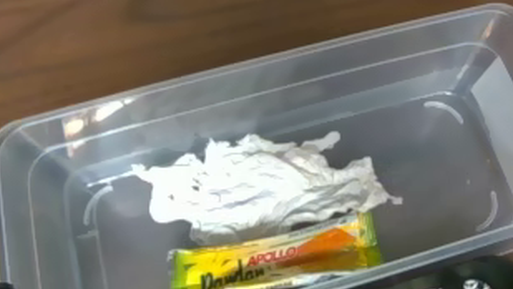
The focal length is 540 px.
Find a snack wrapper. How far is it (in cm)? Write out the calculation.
Location: (226, 271)
Edges: (171, 284), (374, 234)
Apparent size = sqrt((374 - 171)^2 + (284 - 234)^2) = 209 px
True size ≈ 13.4 cm
Distance = focal length * true size / apparent size = 540 * 13.4 / 209 = 34.6 cm
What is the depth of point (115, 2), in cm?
44.9
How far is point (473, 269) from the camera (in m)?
0.36
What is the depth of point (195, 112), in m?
0.34
